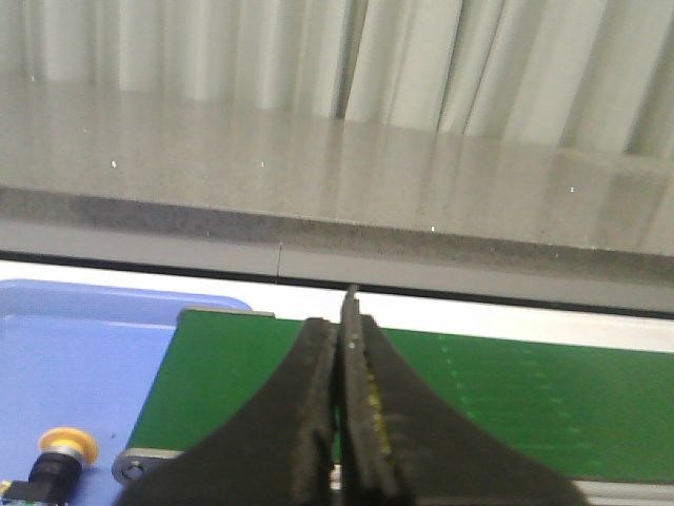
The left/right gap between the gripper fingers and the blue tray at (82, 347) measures 22.2 cm to the left.
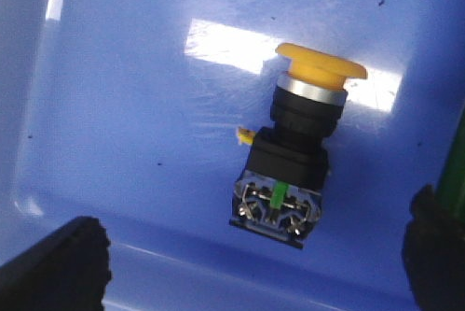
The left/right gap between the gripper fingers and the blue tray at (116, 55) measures 6.3 cm to the left.
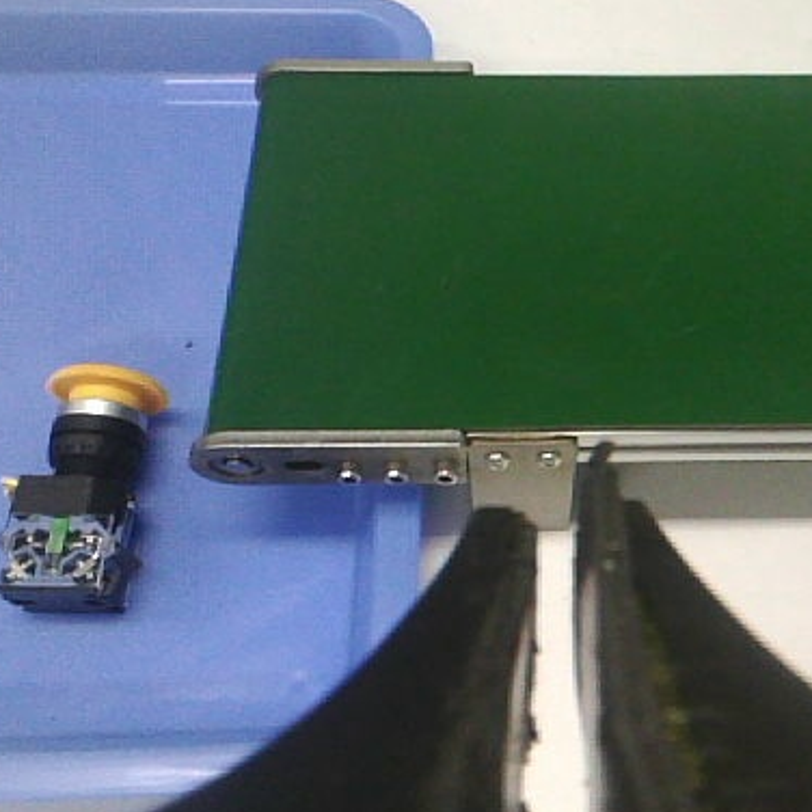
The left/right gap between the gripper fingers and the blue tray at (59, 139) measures 20.0 cm to the left.
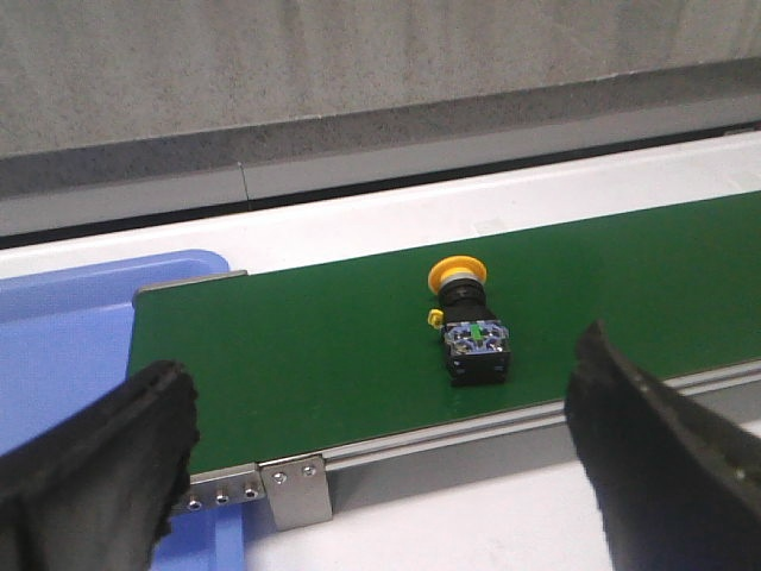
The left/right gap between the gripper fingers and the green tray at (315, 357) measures 3.7 cm to the left.
